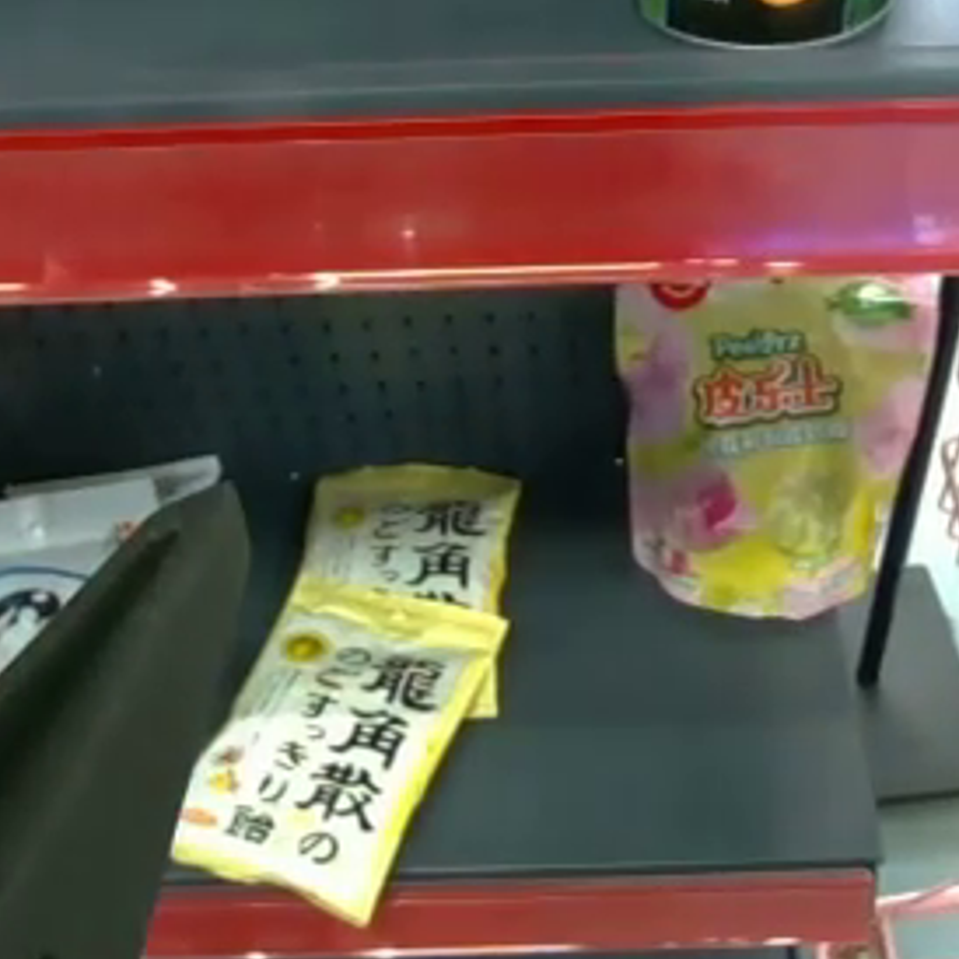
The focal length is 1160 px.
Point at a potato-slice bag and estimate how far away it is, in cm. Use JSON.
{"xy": [320, 761], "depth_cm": 60.7}
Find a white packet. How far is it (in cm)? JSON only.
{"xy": [15, 551], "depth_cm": 67.3}
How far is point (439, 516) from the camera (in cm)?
72.4
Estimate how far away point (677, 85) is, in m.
0.273
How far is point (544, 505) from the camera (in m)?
0.747
